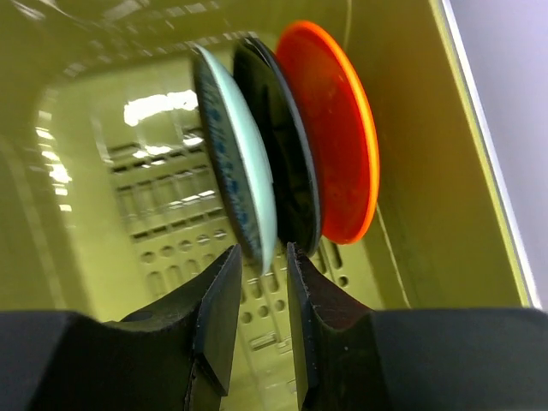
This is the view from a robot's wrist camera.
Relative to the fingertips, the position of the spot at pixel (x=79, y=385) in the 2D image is lower.
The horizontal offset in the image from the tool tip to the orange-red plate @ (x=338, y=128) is 0.04 m to the right.
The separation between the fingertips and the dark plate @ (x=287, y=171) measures 0.05 m.
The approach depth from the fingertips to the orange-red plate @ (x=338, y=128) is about 0.08 m.
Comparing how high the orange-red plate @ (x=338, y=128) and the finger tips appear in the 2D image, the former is higher.
